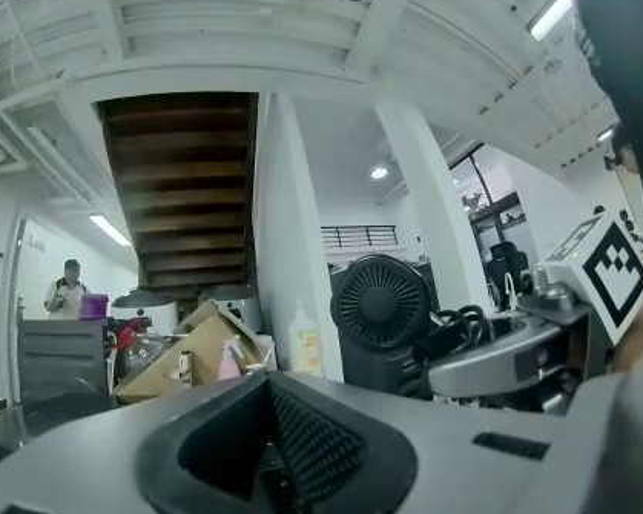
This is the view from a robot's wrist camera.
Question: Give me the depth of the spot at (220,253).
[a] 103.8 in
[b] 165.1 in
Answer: a

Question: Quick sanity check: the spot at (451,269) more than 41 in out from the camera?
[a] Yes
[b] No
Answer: a

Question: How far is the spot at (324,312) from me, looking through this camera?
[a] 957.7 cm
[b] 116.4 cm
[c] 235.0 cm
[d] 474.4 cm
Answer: b

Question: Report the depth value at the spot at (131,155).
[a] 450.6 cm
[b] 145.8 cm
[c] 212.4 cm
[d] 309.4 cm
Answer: b

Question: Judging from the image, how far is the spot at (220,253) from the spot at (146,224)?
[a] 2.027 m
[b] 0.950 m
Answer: b

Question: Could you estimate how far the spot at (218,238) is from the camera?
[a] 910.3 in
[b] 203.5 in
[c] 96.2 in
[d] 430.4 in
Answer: c

